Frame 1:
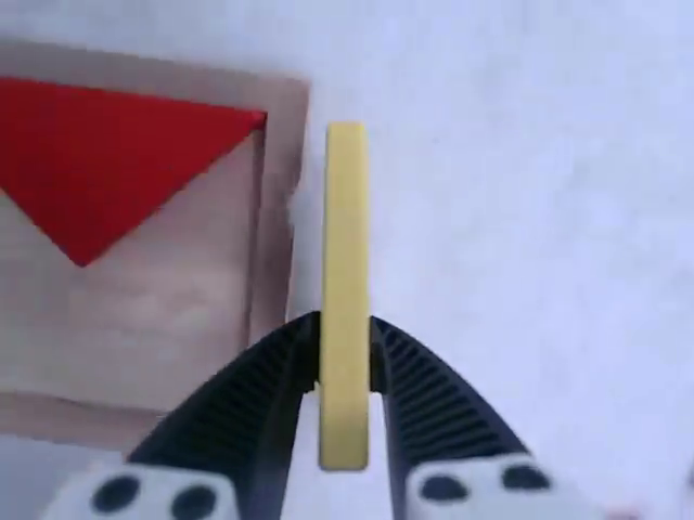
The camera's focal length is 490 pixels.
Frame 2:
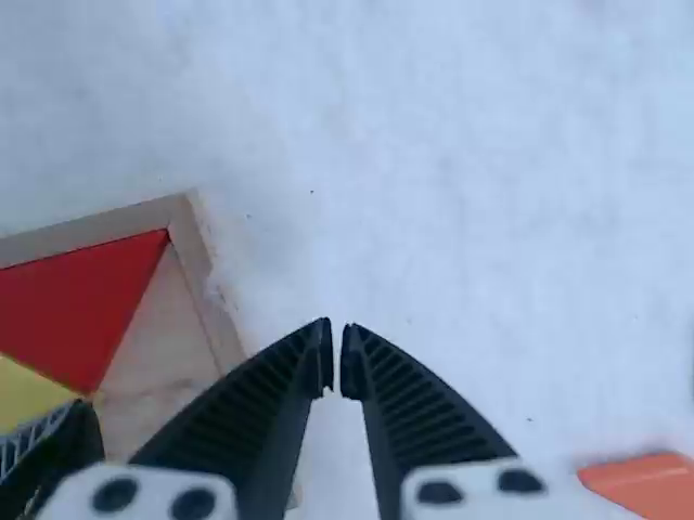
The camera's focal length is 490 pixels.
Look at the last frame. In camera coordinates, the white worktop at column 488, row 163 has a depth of 6 inches.
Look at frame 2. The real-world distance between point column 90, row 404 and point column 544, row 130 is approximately 7 inches.
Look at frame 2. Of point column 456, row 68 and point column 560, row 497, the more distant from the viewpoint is point column 456, row 68.
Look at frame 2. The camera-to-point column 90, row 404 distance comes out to 7 inches.
